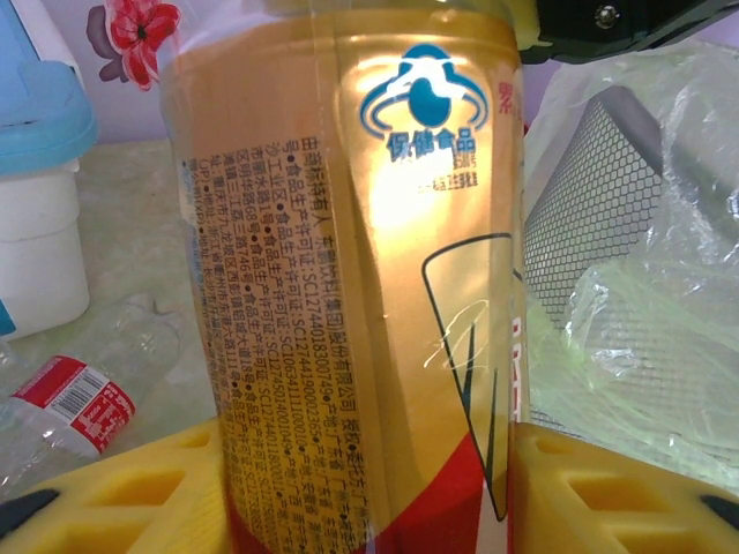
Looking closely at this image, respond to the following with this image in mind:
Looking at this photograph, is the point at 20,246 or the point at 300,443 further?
the point at 20,246

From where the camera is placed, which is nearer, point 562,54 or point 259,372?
point 259,372

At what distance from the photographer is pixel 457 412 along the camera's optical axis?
6.6 centimetres

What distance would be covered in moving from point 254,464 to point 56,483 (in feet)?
0.10

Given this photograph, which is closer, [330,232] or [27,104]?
[330,232]

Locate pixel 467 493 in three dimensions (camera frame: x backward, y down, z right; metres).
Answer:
(-0.067, 0.032, 0.015)

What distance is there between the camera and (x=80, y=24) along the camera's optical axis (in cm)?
42.3

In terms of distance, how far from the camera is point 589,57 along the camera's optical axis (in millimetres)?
100

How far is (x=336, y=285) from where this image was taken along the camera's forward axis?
0.06 m

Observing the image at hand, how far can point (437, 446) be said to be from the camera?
65mm

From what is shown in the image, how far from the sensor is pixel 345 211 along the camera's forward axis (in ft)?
0.20

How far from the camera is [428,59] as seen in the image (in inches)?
2.33

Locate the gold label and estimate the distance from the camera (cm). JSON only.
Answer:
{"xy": [346, 289], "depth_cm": 6.1}

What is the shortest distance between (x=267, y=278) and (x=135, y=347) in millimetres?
272

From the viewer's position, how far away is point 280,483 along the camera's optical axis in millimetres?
66

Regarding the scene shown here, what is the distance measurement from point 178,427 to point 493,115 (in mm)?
320

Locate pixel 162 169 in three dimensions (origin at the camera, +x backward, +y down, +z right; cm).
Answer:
(-49.1, -11.7, -22.6)
